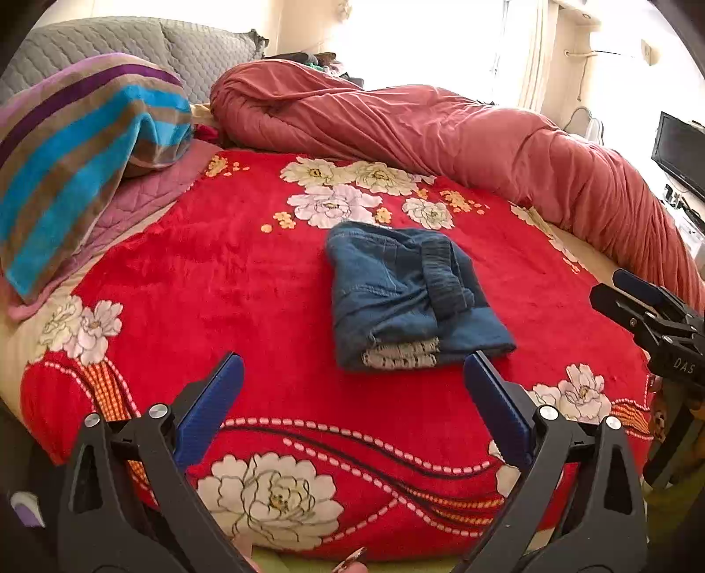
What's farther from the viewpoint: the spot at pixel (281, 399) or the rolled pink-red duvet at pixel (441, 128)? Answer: the rolled pink-red duvet at pixel (441, 128)
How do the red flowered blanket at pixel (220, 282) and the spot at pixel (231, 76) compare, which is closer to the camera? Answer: the red flowered blanket at pixel (220, 282)
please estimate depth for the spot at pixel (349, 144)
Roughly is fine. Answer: 64cm
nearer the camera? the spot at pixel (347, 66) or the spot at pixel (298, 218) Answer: the spot at pixel (298, 218)
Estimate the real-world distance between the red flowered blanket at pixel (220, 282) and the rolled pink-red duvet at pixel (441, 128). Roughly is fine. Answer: 65cm
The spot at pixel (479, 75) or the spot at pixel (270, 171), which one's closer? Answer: the spot at pixel (270, 171)
